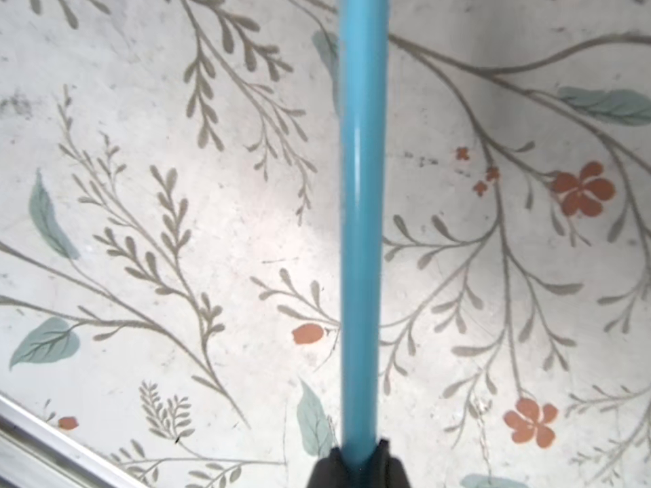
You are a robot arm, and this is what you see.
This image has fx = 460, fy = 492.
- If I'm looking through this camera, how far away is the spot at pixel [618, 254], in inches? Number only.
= 4.8
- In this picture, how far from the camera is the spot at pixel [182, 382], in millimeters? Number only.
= 169
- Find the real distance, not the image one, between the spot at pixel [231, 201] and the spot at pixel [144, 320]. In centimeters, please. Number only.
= 5.4
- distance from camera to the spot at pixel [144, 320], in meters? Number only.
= 0.163
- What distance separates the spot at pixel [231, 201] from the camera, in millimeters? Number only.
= 141
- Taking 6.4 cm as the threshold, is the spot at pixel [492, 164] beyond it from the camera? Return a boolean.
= True
